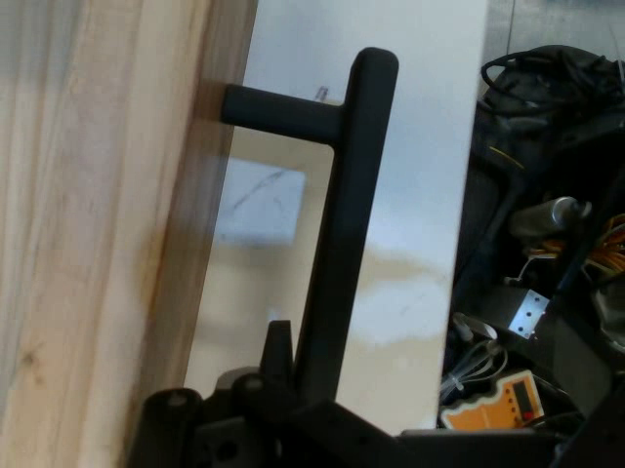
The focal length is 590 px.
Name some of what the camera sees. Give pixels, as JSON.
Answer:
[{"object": "handle", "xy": [342, 245]}]

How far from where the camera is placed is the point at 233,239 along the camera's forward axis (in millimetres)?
263

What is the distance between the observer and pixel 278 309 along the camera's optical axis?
263 mm

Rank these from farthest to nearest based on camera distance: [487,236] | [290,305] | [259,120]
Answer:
1. [487,236]
2. [290,305]
3. [259,120]

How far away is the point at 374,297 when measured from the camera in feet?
0.876

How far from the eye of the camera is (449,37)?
0.889 ft

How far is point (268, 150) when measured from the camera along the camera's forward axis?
264mm

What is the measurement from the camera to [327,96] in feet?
0.877

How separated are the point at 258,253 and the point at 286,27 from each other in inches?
4.04

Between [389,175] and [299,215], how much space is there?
0.148 ft

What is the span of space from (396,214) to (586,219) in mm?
390

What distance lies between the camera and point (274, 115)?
18.4 centimetres

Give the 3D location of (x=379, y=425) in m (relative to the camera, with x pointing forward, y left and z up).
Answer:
(0.268, -0.030, -0.087)

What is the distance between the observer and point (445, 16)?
27.1 cm

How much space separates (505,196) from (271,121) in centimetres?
53.3

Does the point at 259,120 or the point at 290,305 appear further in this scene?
the point at 290,305

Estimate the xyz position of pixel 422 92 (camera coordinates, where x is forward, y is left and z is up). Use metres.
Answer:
(0.270, -0.050, 0.065)

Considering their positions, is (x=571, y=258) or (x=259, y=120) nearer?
(x=259, y=120)
